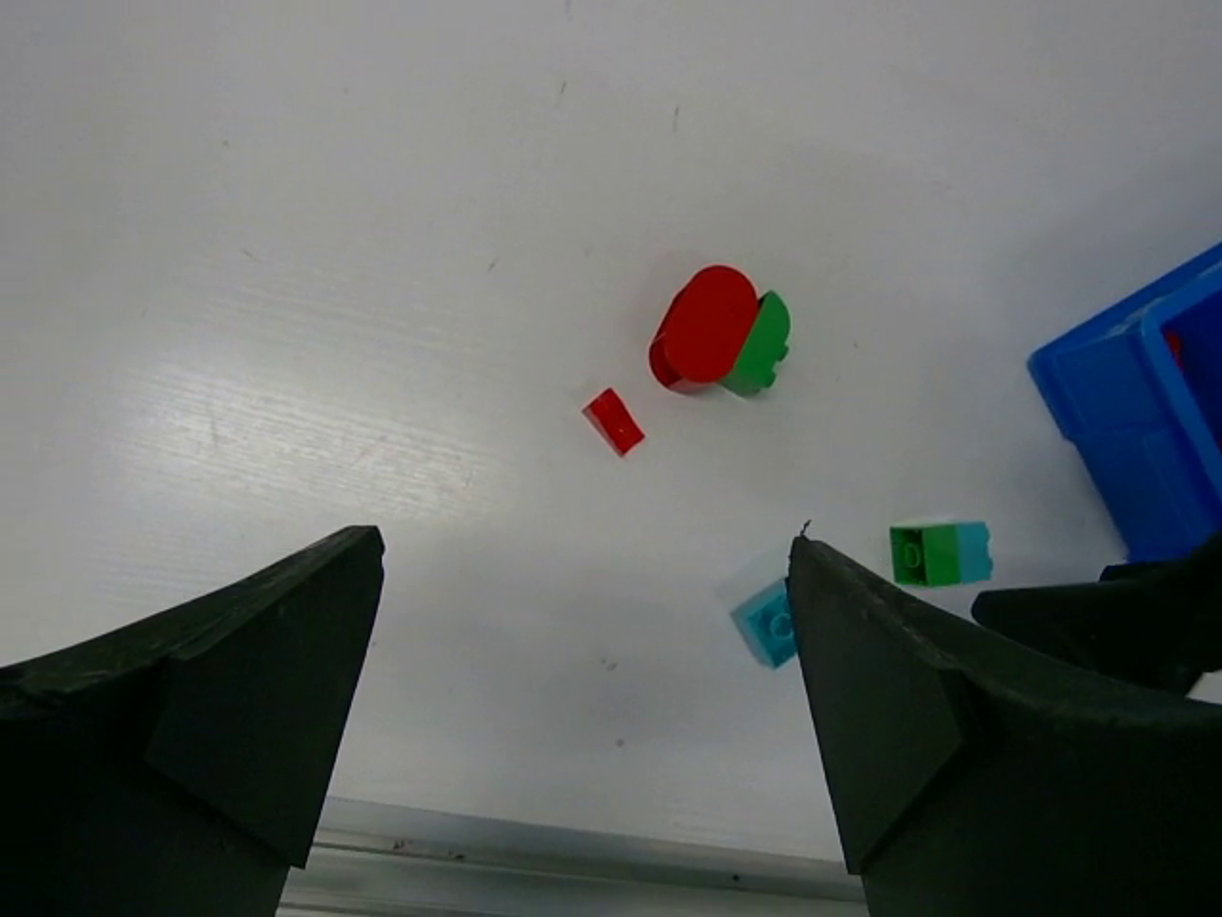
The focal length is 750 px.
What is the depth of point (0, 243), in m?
0.340
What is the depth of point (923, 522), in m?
0.423
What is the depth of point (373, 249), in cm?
37.4
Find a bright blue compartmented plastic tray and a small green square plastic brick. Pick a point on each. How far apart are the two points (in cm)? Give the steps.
Bright blue compartmented plastic tray: pixel (1135, 396), depth ≈ 39.0 cm
Small green square plastic brick: pixel (930, 553), depth ≈ 38.9 cm
Difference across the image ≈ 13.6 cm
Depth difference = 39.0 - 38.9 = 0.1 cm
Straight-line distance = √(difference across the image² + depth difference²) = √(13.6² + 0.1²) = 13.6 cm
